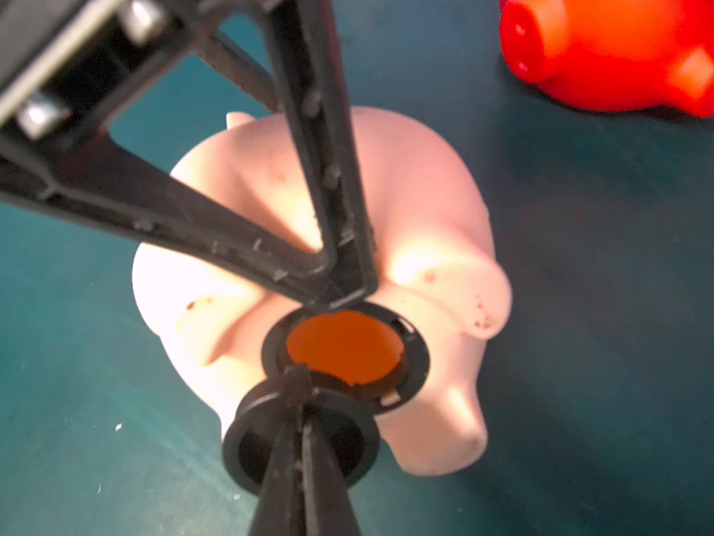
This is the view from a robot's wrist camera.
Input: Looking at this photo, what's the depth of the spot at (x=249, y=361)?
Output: The camera is 0.111 metres from the spot at (x=249, y=361).
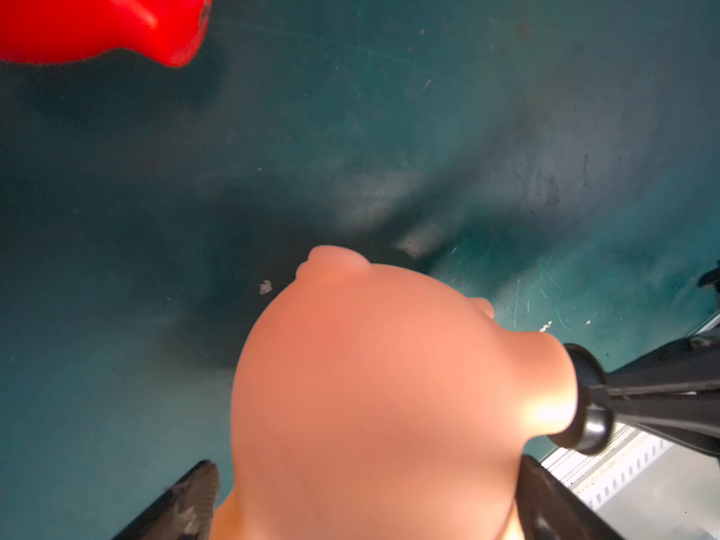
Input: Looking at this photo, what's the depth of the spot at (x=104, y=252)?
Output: The camera is 0.120 metres from the spot at (x=104, y=252).
